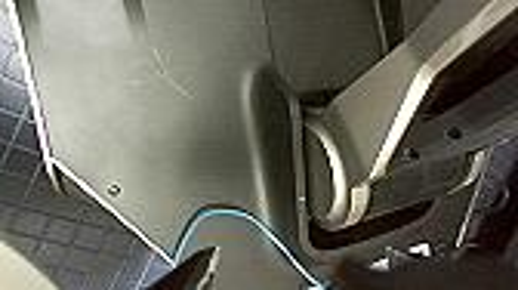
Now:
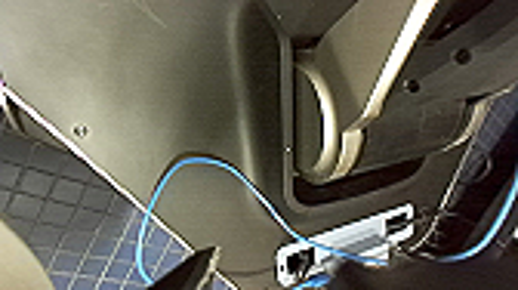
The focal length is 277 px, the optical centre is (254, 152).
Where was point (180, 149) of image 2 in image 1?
[202, 202]
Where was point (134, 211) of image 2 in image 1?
[151, 254]
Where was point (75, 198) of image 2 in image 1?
[97, 244]
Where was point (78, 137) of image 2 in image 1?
[111, 196]
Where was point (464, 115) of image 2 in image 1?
[465, 163]
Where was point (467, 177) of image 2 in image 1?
[485, 206]
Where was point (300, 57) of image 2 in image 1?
[309, 116]
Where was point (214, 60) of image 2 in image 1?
[231, 121]
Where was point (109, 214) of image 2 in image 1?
[127, 258]
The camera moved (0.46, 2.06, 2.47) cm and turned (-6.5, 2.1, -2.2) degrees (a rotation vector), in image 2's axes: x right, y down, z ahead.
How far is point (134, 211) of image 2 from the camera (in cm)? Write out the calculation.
In image 1: (151, 254)
Lens distortion: small
Without the rotation = (151, 254) rotated by (6.5, -2.1, 2.2) degrees = (140, 217)
Shift in x = 140 - 134 = 6 px, too small to triangulate
Depth by eye: about 59.9 cm
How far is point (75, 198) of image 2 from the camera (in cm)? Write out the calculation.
In image 1: (97, 244)
Lens distortion: small
Without the rotation = (97, 244) rotated by (6.5, -2.1, 2.2) degrees = (85, 206)
Shift in x = 85 - 75 = 10 px
Pixels from centre = 85 - 254 = -169 px
Depth = (focal length * move right - pixels from centre * move ahead) / shift = (277 * 0.46 - (-169) * 2.47) / 10 = (127.42 - (-417.43)) / 10 = 544.85 / 10 = 54.5 cm
